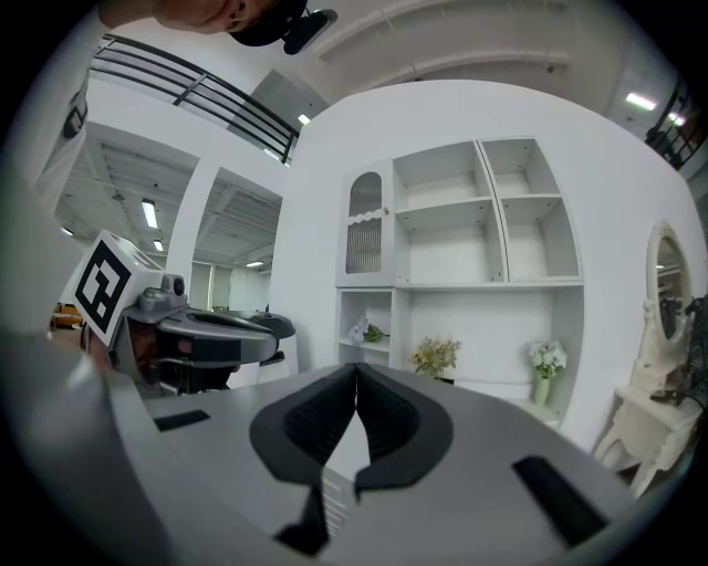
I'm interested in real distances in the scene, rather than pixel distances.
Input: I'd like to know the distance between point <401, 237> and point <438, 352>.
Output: ~21.3 inches
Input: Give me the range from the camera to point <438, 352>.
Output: ~26.0 inches
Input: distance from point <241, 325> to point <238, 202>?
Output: ~107.7 inches
